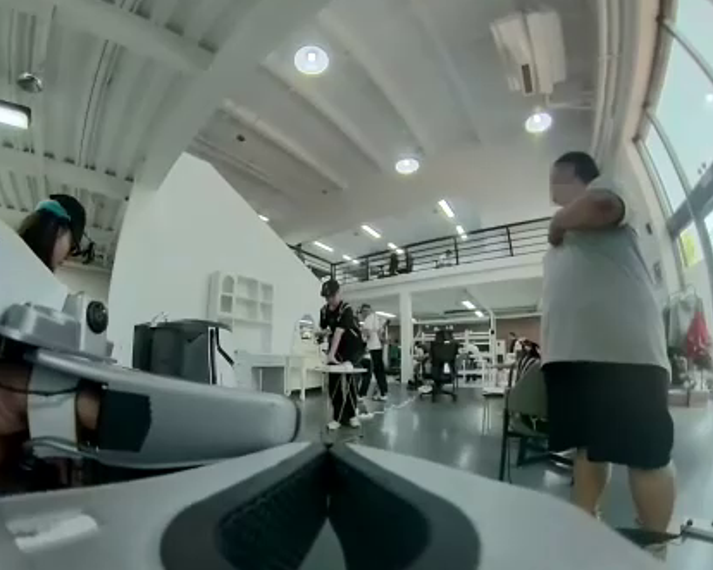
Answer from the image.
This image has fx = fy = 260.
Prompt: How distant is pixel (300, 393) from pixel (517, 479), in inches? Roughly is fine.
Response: 140 in or so.

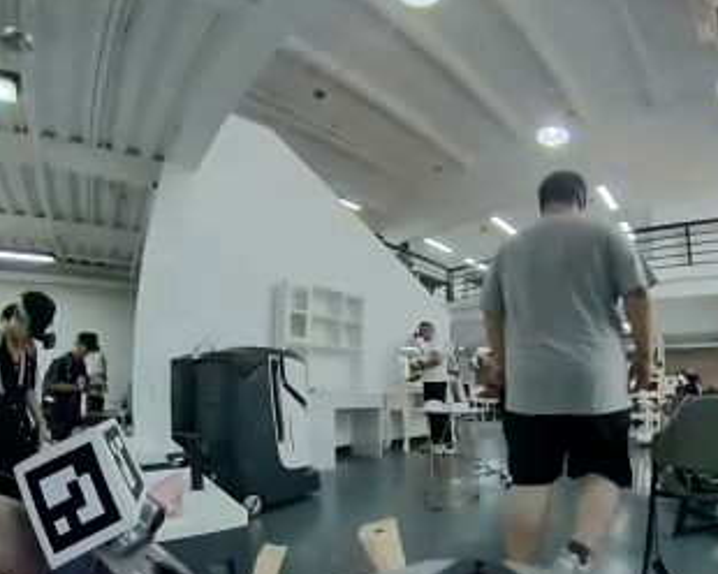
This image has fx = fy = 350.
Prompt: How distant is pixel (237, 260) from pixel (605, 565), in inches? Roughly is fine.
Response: 147 in or so.

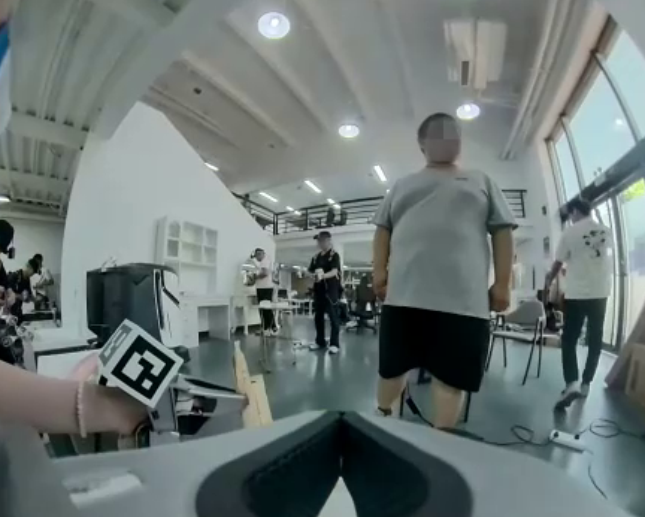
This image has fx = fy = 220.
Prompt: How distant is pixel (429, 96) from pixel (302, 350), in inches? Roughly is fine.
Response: 257 in or so.

